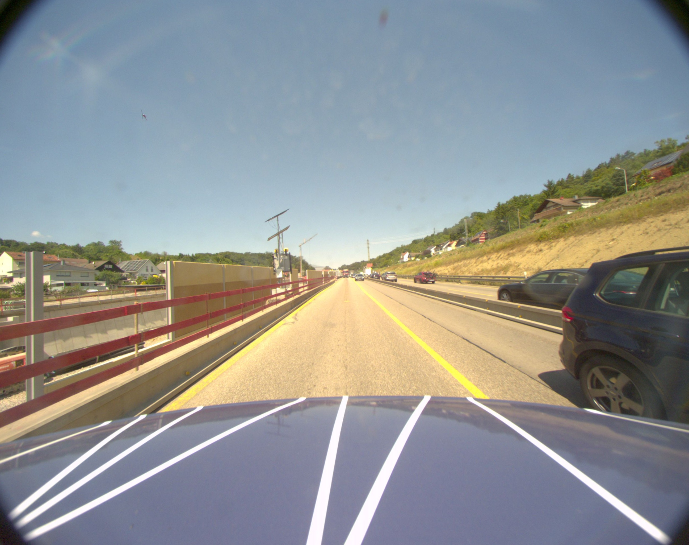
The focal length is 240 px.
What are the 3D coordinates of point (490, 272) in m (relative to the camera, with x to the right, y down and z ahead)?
(17.40, -0.27, 29.02)

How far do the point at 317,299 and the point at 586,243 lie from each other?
78.0ft

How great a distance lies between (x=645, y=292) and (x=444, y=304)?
9.94 m

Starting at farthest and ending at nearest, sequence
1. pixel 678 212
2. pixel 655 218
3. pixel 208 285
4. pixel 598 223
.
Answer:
1. pixel 598 223
2. pixel 655 218
3. pixel 678 212
4. pixel 208 285

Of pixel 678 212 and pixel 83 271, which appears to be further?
pixel 83 271

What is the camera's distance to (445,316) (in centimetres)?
850

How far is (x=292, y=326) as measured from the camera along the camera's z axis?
8.02 meters

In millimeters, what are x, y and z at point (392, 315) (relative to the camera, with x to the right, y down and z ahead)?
(1753, 1525, 9142)

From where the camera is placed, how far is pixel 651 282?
2033 mm

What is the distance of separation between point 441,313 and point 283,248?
497 inches

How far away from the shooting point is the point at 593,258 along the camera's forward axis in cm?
1874

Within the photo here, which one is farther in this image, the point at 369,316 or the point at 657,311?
the point at 369,316

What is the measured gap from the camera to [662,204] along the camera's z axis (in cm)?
1842

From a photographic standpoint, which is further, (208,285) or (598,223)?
(598,223)

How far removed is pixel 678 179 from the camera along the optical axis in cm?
2699

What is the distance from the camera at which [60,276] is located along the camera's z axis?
206 ft

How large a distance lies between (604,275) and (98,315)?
41710 mm

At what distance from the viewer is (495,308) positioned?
25.2ft

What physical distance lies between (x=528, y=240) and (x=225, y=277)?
3402 cm

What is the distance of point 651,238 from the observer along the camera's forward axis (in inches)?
641

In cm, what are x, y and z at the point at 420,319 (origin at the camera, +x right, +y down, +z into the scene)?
(257, 151, 827)

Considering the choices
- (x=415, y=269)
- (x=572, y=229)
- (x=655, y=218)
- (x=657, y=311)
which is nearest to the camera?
(x=657, y=311)

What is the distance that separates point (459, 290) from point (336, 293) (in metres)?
9.88
